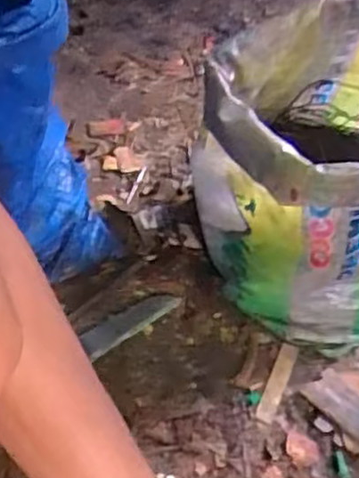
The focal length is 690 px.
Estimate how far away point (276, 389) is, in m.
0.80
